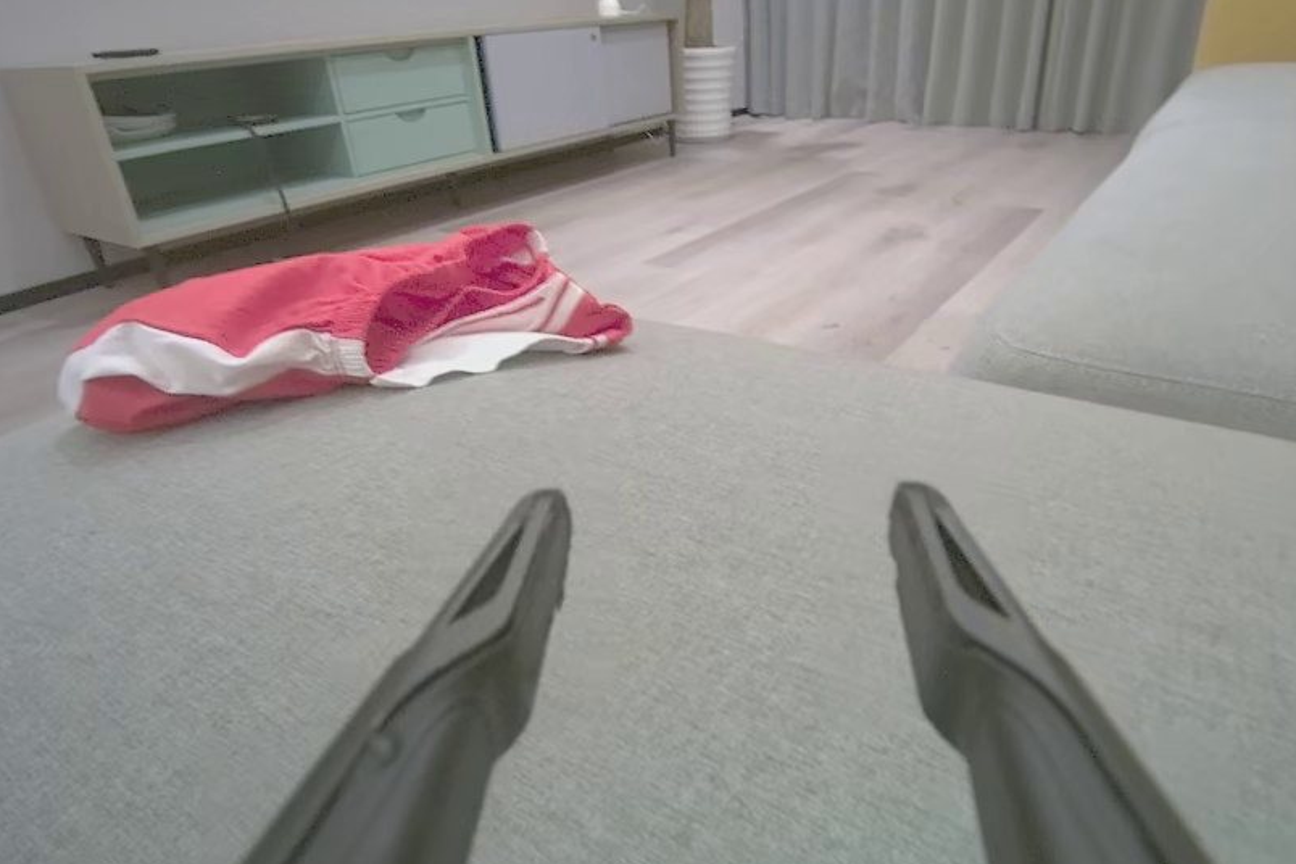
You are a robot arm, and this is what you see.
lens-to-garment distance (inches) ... 17.6
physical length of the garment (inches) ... 10.4
